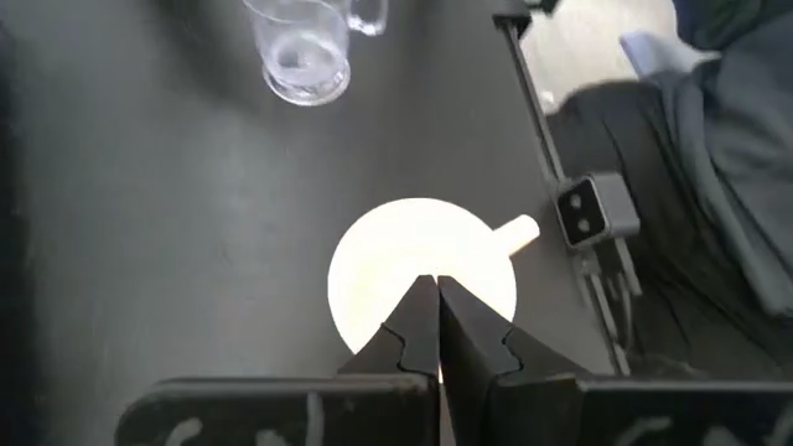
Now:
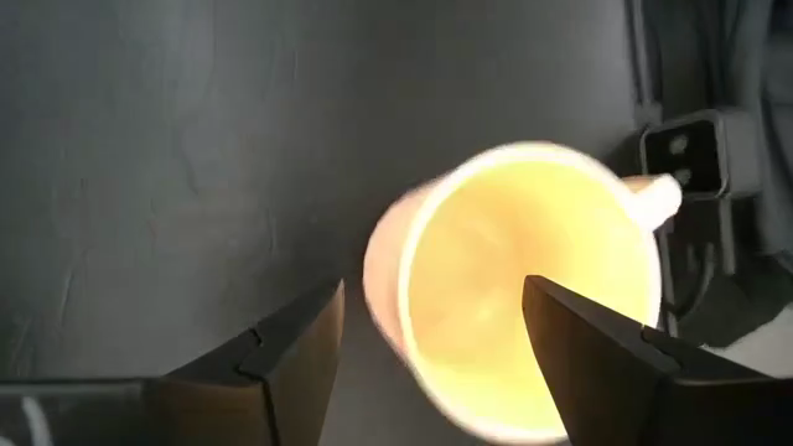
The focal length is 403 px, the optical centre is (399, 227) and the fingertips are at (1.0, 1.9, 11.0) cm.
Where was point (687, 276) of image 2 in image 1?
[615, 304]
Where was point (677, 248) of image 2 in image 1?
[604, 283]
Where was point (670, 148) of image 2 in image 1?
[572, 204]
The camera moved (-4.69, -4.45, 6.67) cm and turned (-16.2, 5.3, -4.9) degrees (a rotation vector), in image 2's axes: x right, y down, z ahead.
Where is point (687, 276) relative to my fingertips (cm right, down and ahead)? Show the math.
Match in image 1: (615, 304)
Lens distortion: small
Corrected for the turn = (615, 304) rotated by (16.2, -5.3, 4.9) degrees = (563, 204)
Shift in x = 563 - 687 = -124 px
Pixels from centre = 563 - 399 = 164 px
Depth = (focal length * move right - pixels from centre * move ahead) / shift = (403 * (-4.69) - 164 * 6.67) / (-124) = (-1890.07 - 1093.88) / (-124) = -2983.95 / (-124) = 24.1 cm
Right of the camera ~ 17.5 cm
Down from the camera ~ 3.0 cm
Offset = (right, down, depth) - fingertips = (17.5, 3.0, 24.1) - (1.0, 1.9, 11.0) = (16.5, 1.1, 13.1) cm
Between the fingers? no
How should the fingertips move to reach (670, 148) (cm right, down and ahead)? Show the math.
Match in image 1: (572, 204)
Lens distortion: small
Corrected for the turn = (572, 204) rotated by (16.2, -5.3, 4.9) degrees = (543, 102)
Shift in x = 543 - 670 = -127 px
Pixels from centre = 543 - 399 = 144 px
Depth = (focal length * move right - pixels from centre * move ahead) / shift = (403 * (-4.69) - 144 * 6.67) / (-127) = (-1890.07 - 960.48) / (-127) = -2850.55 / (-127) = 22.4 cm
Right of the camera ~ 15.3 cm
Down from the camera ~ -4.5 cm
Offset = (right, down, depth) - fingertips = (15.3, -4.5, 22.4) - (1.0, 1.9, 11.0) = (14.3, -6.4, 11.4) cm
Between the fingers? no
